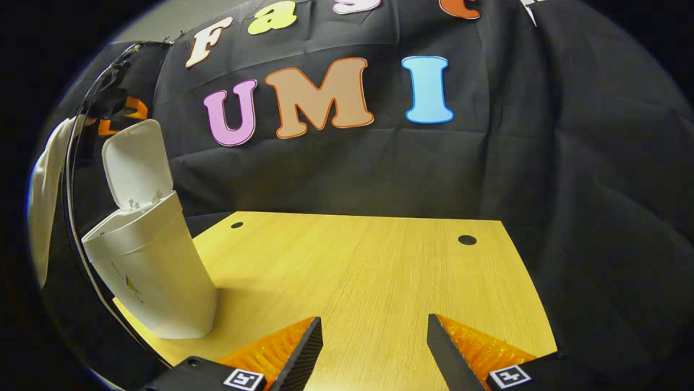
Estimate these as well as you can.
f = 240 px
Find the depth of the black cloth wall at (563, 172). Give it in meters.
0.643 meters.

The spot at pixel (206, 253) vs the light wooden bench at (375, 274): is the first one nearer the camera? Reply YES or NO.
NO.

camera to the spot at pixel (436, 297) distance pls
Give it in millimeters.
430 millimeters.

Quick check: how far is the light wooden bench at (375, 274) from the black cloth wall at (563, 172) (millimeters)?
851 millimeters.

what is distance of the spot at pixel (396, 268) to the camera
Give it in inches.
21.6 inches.

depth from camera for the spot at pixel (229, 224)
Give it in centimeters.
92.7 centimeters.

